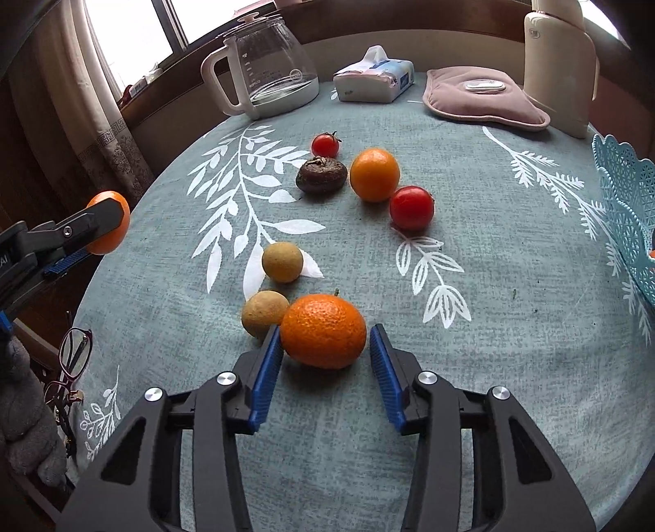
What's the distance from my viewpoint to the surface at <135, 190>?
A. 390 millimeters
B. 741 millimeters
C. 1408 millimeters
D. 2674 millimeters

B

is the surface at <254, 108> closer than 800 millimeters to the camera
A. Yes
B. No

A

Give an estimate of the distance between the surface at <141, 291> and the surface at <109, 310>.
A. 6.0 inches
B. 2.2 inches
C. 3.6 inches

B

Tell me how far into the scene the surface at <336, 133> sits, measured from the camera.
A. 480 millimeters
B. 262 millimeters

B

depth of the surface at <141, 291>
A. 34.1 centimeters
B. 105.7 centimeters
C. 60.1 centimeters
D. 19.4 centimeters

D

